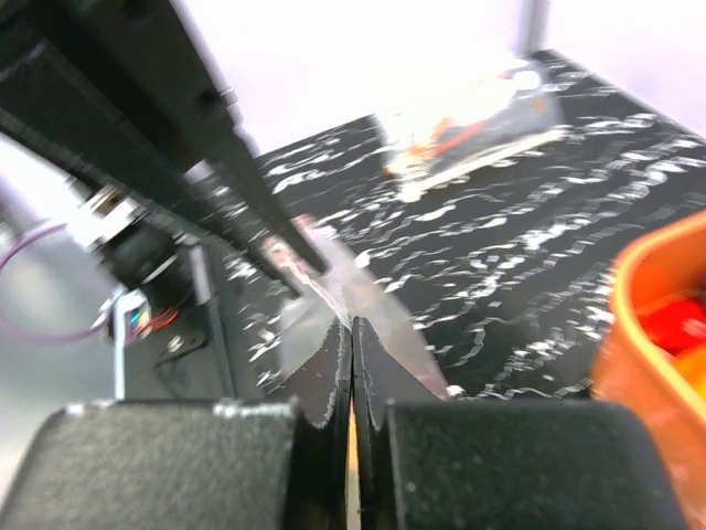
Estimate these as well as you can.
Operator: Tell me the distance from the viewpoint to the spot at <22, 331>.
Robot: 609 millimetres
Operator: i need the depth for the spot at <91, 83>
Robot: 126 millimetres
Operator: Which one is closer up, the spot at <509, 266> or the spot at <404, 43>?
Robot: The spot at <509, 266>
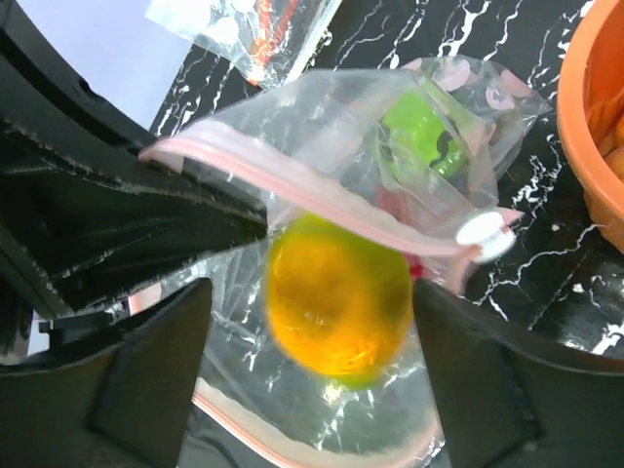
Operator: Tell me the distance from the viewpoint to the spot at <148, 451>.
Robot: 94 millimetres
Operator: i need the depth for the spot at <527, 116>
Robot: 319 millimetres
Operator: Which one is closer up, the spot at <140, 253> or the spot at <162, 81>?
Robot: The spot at <140, 253>
